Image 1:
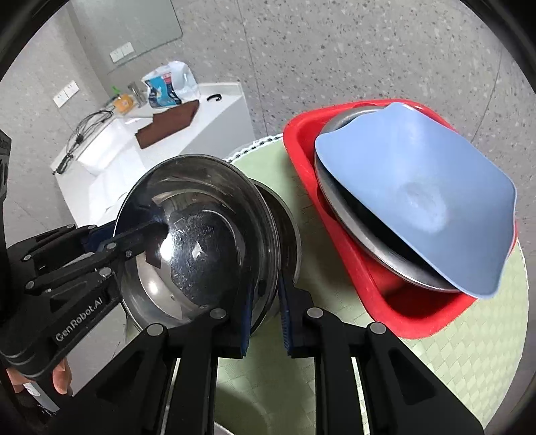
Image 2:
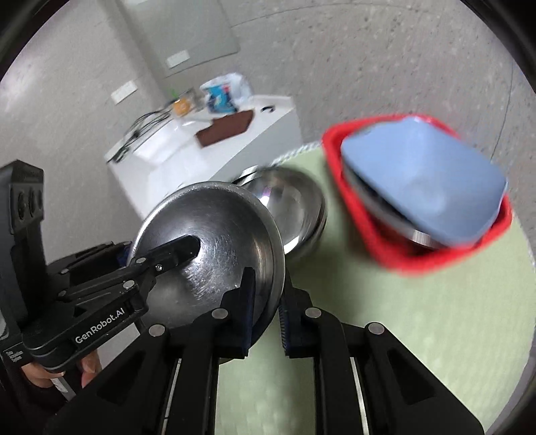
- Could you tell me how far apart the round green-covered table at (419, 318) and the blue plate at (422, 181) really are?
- Around 156 mm
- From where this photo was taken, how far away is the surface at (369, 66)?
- Around 331 mm
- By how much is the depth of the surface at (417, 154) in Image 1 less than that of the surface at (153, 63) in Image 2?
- 717 mm
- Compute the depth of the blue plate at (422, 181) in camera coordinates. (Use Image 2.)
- Around 189 mm
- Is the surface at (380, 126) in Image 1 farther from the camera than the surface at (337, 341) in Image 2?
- Yes
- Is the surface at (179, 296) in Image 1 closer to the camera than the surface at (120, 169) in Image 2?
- Yes
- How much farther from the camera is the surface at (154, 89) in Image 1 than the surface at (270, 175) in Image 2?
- 269 mm
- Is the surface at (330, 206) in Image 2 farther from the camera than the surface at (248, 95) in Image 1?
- No
